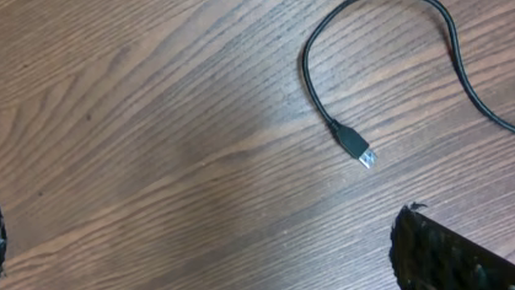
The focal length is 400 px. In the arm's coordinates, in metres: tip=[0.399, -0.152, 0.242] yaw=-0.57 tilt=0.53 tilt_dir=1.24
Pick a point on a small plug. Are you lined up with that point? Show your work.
Small plug: at (352, 140)
Going straight down, the gripper lands at: (241, 144)
Offset right in the picture ≈ 0.090 m
Offset up in the picture ≈ 0.006 m
Picture right, in the arm's axes = (cos(yaw), sin(yaw)) = (cos(-0.57), sin(-0.57)) = (0.842, -0.540)
Picture up, in the arm's axes = (-sin(yaw), cos(yaw)) = (0.540, 0.842)
Move = offset right · picture right + offset up · picture up = 0.090 · (0.842, -0.540) + 0.006 · (0.540, 0.842) = (0.079, -0.044) m
New position = tip + move = (0.399, -0.152) + (0.079, -0.044) = (0.478, -0.196) m
Distance to move = √(0.079² + (-0.044)²) = 0.090 m
Lined up (within 0.02 m)? 0.090 ≥ 0.02, so no
